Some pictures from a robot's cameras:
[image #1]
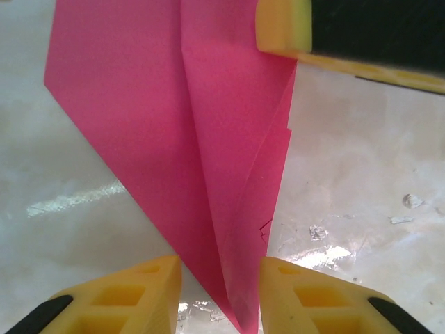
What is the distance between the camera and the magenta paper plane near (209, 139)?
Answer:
4.1 in.
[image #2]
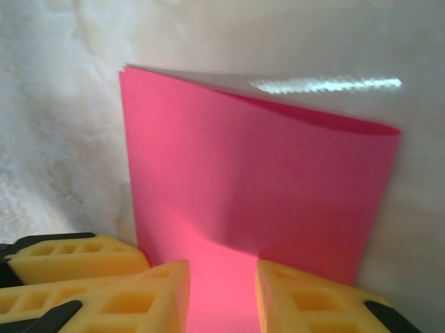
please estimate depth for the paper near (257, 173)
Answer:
3.1 in.
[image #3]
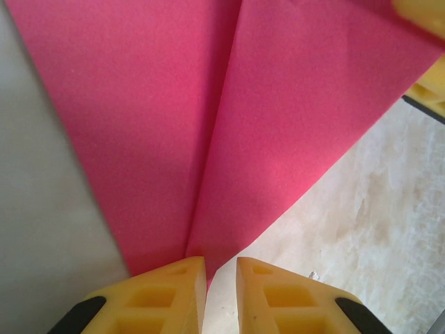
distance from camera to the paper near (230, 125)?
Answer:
3.1 in.
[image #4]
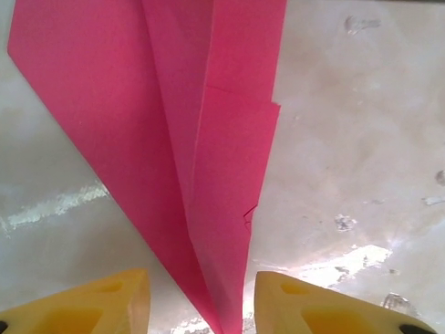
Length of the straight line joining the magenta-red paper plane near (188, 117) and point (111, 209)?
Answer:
1.7 in.
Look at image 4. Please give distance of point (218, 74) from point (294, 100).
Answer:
1.2 in.
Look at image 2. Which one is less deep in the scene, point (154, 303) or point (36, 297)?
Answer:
Point (154, 303).
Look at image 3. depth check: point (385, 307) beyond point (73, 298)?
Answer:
Yep.
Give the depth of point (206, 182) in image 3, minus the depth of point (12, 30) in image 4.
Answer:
-1.5 in.
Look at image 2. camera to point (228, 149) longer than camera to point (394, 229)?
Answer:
Yep.
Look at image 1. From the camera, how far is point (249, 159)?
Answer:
4.1 in.
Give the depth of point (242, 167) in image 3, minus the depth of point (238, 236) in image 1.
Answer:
-1.1 in.
